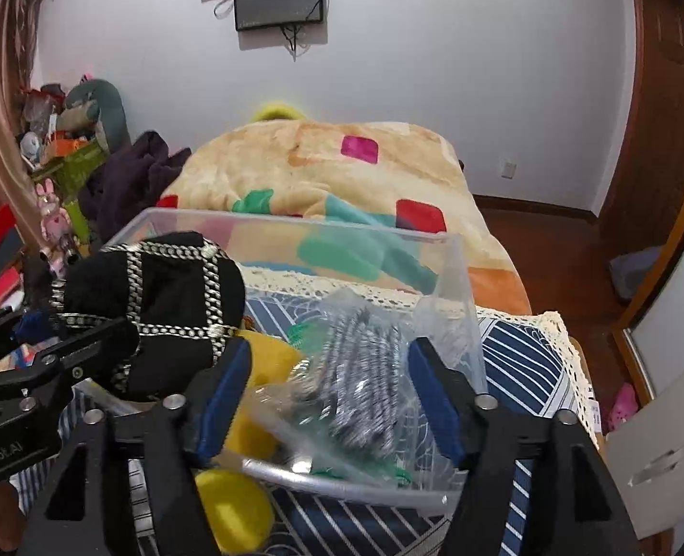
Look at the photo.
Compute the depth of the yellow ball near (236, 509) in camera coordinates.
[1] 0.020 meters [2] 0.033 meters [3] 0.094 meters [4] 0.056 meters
3
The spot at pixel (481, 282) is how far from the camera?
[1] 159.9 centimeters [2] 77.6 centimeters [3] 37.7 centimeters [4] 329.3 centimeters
3
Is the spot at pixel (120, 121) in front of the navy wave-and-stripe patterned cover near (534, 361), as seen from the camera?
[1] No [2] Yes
1
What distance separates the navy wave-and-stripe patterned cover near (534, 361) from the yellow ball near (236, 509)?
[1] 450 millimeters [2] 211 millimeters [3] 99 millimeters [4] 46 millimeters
2
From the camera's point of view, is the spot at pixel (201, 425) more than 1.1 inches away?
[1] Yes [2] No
1
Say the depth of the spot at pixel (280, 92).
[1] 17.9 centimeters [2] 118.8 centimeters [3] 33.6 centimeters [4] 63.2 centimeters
2
